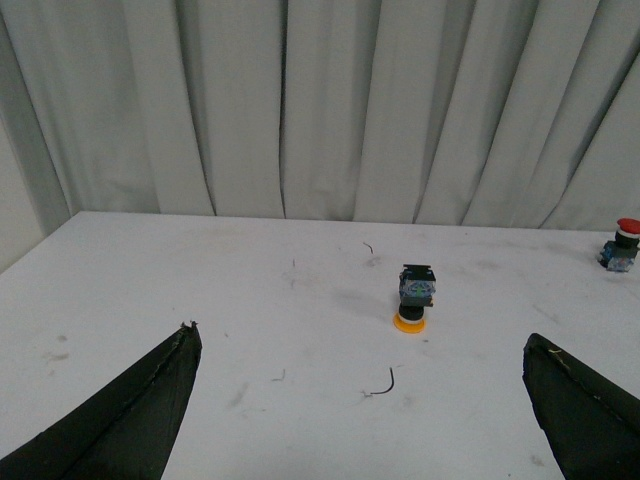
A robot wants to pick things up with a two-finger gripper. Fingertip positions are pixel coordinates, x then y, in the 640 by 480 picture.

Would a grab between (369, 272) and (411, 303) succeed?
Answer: No

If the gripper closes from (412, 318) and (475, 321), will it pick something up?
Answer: No

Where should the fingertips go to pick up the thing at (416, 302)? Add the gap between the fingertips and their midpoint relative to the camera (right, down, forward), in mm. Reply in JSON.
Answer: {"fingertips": [[386, 291], [444, 295]], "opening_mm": 67, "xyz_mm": [109, 55, 455]}

